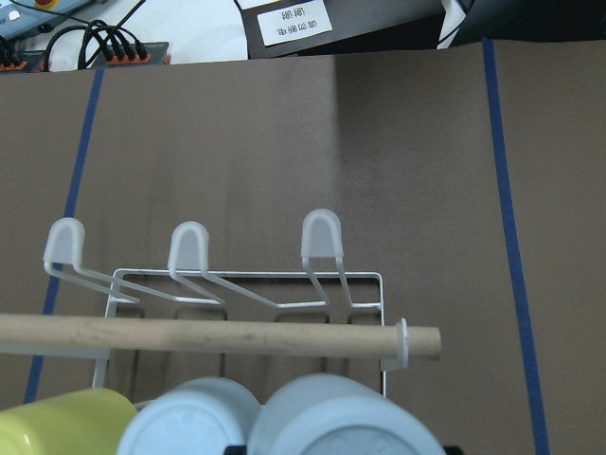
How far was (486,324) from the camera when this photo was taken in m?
0.34

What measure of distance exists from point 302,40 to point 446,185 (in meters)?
0.24

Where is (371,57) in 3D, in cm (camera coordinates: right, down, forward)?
(6.8, -16.9, 43.9)

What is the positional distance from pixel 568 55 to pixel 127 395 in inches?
19.65

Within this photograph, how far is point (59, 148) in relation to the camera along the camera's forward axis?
44.0 cm

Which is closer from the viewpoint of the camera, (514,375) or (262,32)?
(514,375)

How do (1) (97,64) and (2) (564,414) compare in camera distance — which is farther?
(1) (97,64)

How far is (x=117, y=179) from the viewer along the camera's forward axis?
421 mm

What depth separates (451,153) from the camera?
39.6 cm

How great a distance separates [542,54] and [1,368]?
0.57 m

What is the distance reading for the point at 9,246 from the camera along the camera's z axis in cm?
40.9

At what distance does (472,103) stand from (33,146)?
1.430 feet

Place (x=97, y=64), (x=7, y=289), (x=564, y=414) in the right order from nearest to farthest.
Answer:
(x=564, y=414)
(x=7, y=289)
(x=97, y=64)

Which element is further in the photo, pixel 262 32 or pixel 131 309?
pixel 262 32

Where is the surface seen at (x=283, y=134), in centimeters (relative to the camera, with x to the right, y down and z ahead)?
(-2.0, -8.8, 42.0)

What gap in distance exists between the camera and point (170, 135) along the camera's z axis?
43.2 centimetres

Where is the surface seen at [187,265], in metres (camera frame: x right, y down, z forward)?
(-0.059, 0.020, 0.219)

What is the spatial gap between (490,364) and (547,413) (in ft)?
0.16

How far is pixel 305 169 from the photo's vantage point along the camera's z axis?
0.41 meters

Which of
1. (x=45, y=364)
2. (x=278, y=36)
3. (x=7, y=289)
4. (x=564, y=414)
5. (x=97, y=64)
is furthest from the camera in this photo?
(x=97, y=64)

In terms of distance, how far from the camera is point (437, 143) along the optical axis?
0.40 meters

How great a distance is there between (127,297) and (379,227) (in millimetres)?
224

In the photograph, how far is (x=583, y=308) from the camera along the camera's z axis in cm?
34.1
